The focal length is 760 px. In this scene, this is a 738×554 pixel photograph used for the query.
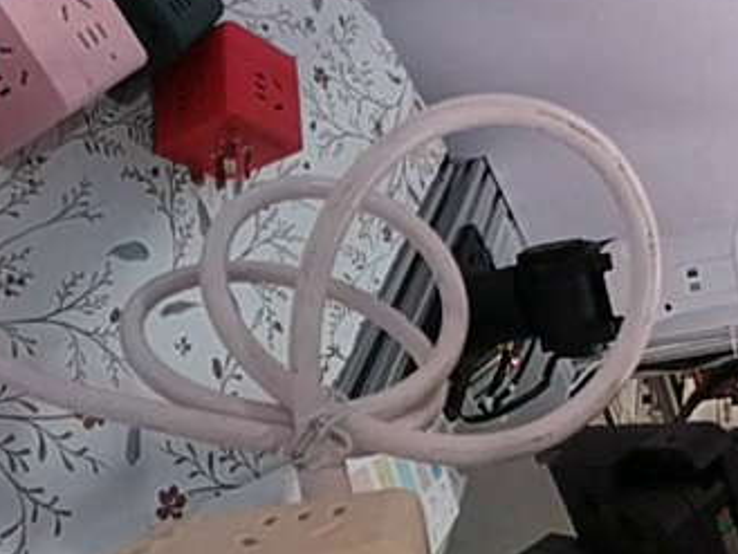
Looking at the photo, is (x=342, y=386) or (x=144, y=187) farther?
(x=342, y=386)

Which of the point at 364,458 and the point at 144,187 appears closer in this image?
the point at 364,458

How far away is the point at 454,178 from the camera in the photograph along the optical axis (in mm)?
750

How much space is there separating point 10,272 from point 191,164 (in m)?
0.13

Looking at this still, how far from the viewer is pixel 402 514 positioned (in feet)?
0.35

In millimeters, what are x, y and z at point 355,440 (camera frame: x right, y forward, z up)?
(-2, 145, -31)

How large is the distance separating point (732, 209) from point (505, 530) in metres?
0.43

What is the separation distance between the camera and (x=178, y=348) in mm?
376

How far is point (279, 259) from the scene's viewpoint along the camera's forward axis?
46.5 cm

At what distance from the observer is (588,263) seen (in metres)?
0.54

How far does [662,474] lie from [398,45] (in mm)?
646

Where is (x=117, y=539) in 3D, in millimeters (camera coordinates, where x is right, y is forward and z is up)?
(-111, 313, -116)

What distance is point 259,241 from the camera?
17.79 inches

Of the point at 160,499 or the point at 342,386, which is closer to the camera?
the point at 160,499

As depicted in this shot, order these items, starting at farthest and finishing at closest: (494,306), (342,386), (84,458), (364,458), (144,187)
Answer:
(494,306), (342,386), (144,187), (84,458), (364,458)

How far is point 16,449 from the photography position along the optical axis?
0.28m

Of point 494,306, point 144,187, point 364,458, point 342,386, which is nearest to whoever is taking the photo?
point 364,458

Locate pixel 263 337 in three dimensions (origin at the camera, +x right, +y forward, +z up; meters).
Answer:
(-0.060, 0.435, -0.035)

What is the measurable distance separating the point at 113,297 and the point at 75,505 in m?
0.10

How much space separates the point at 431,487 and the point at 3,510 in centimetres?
34.8

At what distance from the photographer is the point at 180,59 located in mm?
390

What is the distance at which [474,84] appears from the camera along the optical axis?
0.75m

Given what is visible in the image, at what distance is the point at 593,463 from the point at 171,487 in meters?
0.24
